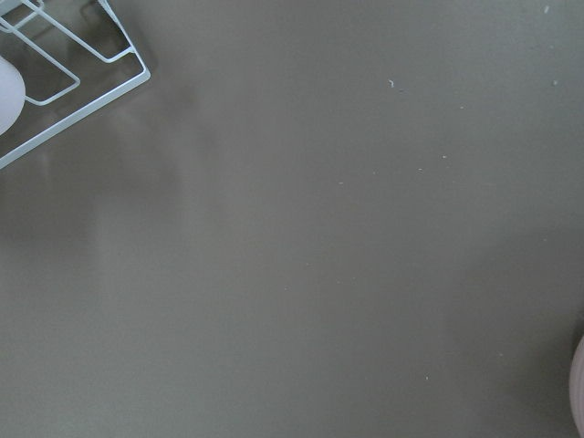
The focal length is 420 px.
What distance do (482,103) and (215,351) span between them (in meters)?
0.340

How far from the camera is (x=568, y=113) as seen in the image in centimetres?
40.5

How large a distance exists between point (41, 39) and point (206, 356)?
1.086 feet

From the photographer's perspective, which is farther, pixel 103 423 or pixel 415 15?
pixel 415 15

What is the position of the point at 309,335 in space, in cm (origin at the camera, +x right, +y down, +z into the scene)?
(1.6, 10.4, 38.8)

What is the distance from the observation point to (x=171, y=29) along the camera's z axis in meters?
0.399

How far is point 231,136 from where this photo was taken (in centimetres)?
39.5

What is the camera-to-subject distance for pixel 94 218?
38.8 centimetres

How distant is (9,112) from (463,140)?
0.377 meters

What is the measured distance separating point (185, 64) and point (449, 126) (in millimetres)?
255

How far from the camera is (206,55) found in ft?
1.307

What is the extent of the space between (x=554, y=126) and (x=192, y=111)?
1.124 feet

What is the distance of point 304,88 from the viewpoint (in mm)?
399

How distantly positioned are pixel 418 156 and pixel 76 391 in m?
0.379

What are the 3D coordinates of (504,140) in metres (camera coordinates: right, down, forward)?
(0.200, -0.076, 0.402)

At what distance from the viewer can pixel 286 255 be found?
0.391 meters

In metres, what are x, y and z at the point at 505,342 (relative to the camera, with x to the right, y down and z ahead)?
(0.198, 0.112, 0.392)

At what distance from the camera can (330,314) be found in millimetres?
389

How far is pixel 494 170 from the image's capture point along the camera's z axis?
0.400 m
